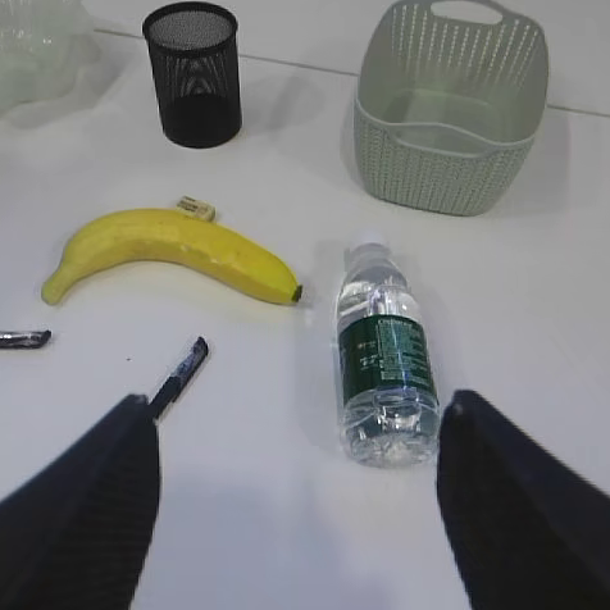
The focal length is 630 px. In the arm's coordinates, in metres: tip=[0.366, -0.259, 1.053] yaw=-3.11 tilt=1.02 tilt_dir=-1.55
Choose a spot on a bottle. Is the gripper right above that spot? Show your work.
Bottle: at (387, 360)
Spot straight below the gripper: (279, 607)
Error right in the image ≈ 0.067 m
Error up in the image ≈ 0.130 m
Image right, in the arm's axes = (cos(yaw), sin(yaw)) = (cos(-3.11), sin(-3.11)) = (-1.000, -0.032)
Image up, in the arm's axes = (-sin(yaw), cos(yaw)) = (0.032, -1.000)
Move = error right · image right + error up · image up = 0.067 · (-1.000, -0.032) + 0.130 · (0.032, -1.000) = (-0.063, -0.132) m
Target = tip + move = (0.366, -0.259) + (-0.063, -0.132) = (0.303, -0.391) m
Length of the move = √((-0.063)² + (-0.132)²) = 0.146 m
Lined up (within 0.02 m)? 0.146 ≥ 0.02, so no
